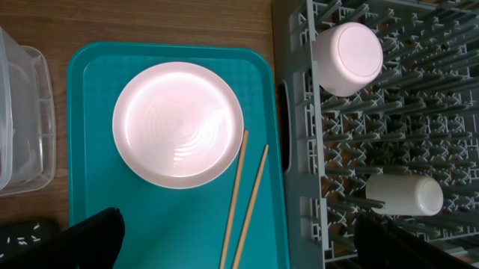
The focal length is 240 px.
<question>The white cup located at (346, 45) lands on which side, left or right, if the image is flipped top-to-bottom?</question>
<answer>Right.</answer>
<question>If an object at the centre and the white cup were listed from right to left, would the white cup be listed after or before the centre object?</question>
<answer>Before.</answer>
